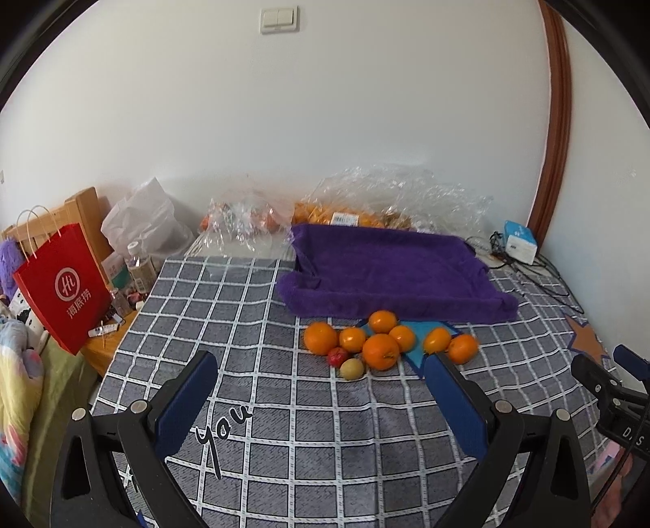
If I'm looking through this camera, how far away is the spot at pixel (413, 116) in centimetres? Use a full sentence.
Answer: From the lens, the spot at pixel (413, 116) is about 46.9 cm away.
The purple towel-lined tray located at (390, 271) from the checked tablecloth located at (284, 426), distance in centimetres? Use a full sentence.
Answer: The straight-line distance between the purple towel-lined tray located at (390, 271) and the checked tablecloth located at (284, 426) is 29.9 cm.
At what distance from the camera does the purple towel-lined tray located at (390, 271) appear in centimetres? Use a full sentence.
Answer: From the viewpoint of this photo, the purple towel-lined tray located at (390, 271) is 41.4 cm away.
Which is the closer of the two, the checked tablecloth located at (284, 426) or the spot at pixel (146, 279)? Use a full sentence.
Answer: Of the checked tablecloth located at (284, 426) and the spot at pixel (146, 279), the one in front from the camera's view is the checked tablecloth located at (284, 426).
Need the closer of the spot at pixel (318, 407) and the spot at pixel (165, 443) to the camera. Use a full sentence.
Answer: Between the spot at pixel (318, 407) and the spot at pixel (165, 443), the one that comes first in depth is the spot at pixel (165, 443).
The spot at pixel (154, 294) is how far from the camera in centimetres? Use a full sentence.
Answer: The spot at pixel (154, 294) is at a depth of 34.3 cm.
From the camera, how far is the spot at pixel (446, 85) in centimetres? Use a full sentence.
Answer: The estimated depth of the spot at pixel (446, 85) from the camera is 40.8 cm.
